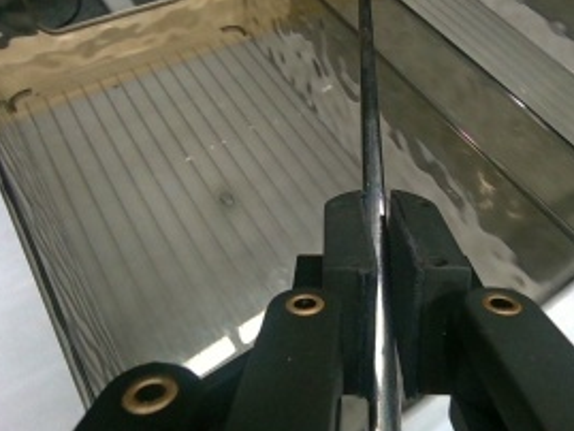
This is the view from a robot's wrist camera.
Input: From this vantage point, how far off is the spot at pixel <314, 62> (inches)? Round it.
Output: About 10 in.
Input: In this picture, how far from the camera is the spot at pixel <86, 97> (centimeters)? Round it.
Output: About 28 cm.
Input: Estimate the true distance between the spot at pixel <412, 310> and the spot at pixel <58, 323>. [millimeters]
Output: About 101 mm.
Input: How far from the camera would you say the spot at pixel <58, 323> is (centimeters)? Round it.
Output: About 13 cm.
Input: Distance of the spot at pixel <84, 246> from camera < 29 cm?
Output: Yes.
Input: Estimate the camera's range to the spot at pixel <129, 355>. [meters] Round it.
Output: About 0.20 m.
